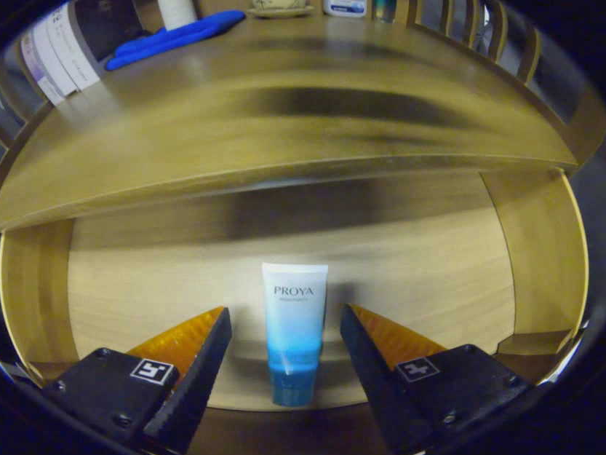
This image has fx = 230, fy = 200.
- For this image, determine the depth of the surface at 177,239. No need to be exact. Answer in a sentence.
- The distance between the lens and the surface at 177,239 is 6 inches.
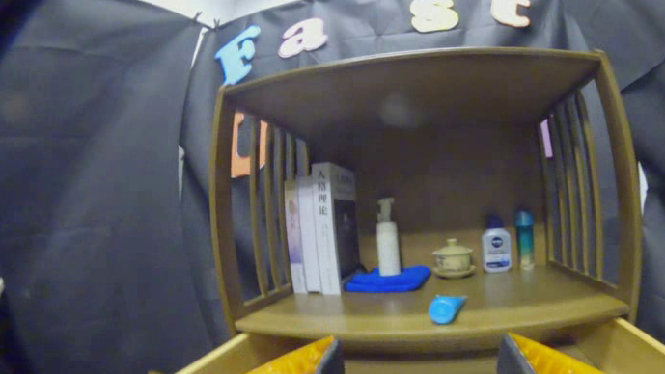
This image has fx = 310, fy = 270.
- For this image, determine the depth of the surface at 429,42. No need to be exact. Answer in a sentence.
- The distance between the lens and the surface at 429,42 is 39 inches.
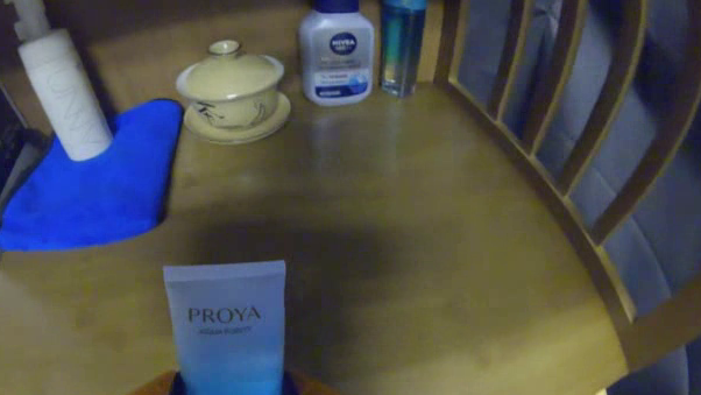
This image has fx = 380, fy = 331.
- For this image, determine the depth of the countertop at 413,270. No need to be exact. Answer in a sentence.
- The distance between the lens and the countertop at 413,270 is 7 inches.
